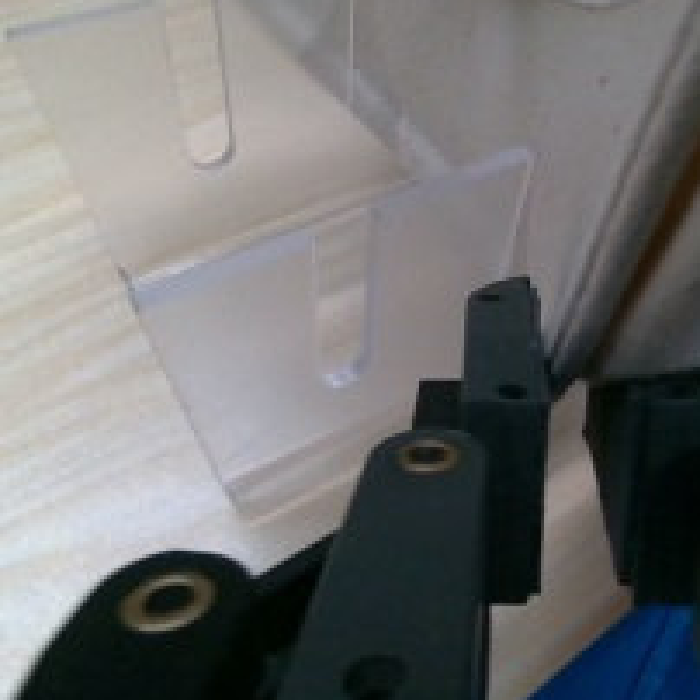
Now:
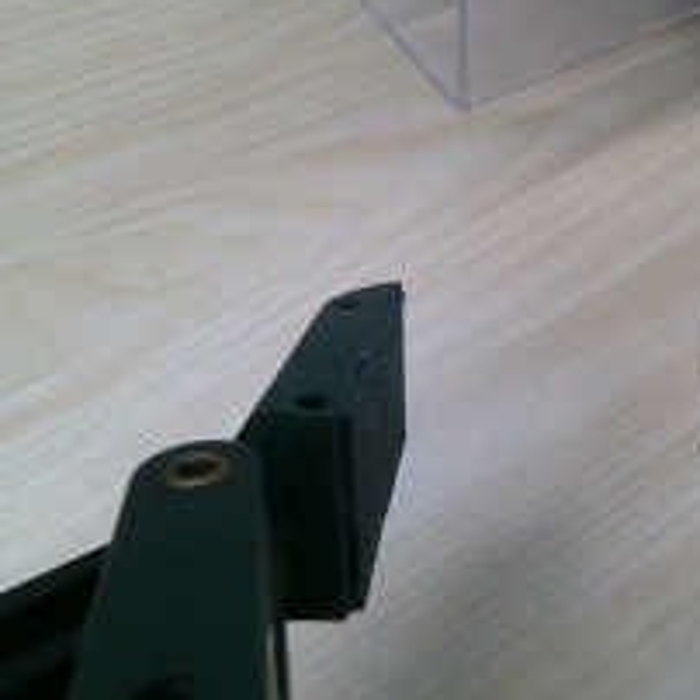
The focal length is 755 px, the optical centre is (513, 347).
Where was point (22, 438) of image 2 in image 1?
out of view
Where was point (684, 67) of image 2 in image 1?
hidden
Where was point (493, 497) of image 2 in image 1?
out of view
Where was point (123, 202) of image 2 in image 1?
out of view
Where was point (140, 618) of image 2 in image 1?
on the gripper
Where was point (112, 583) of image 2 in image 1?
on the gripper
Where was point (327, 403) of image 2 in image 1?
on the gripper
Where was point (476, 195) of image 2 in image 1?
hidden
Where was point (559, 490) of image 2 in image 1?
out of view
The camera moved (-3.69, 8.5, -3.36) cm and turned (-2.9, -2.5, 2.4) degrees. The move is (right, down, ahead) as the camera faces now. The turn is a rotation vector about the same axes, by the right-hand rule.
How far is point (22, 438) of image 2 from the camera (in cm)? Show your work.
In image 1: out of view, so can't triangulate
Depth ≈ 14.1 cm
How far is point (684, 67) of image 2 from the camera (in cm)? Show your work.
In image 1: hidden, so can't triangulate
Depth ≈ 20.7 cm
